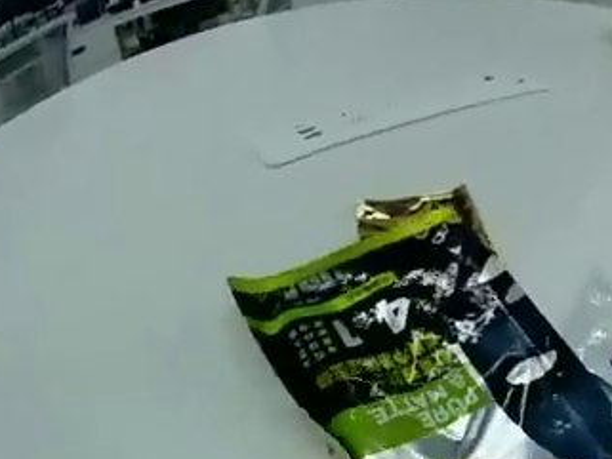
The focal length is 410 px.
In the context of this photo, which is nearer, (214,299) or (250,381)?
(250,381)

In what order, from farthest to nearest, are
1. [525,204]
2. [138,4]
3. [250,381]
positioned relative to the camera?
[138,4], [525,204], [250,381]

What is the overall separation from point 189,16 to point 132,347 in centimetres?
315.7

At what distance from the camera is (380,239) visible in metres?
0.194

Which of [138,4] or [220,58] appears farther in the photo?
[138,4]

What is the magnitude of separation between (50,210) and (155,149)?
0.105m

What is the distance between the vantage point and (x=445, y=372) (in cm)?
13.3

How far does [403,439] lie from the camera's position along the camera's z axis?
118 millimetres

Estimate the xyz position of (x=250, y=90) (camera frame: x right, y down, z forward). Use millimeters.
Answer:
(-60, -143, 396)

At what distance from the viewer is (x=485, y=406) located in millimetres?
120

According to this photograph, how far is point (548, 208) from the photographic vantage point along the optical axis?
20.1cm

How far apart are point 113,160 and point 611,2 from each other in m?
2.565

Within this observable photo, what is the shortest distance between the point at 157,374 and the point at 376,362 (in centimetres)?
9.5

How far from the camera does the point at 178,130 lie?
0.350m

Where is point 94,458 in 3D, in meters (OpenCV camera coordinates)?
(-0.094, 0.089, 0.133)

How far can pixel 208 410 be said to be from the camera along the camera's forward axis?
14.5 centimetres

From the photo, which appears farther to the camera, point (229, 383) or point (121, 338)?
point (121, 338)

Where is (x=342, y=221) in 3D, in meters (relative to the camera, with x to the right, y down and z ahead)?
(0.019, -0.004, 0.215)

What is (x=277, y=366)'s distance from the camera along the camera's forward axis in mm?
150

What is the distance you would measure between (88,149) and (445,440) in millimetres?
406

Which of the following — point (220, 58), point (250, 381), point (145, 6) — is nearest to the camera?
point (250, 381)

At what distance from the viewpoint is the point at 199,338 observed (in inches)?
6.78

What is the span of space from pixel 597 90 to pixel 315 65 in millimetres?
316
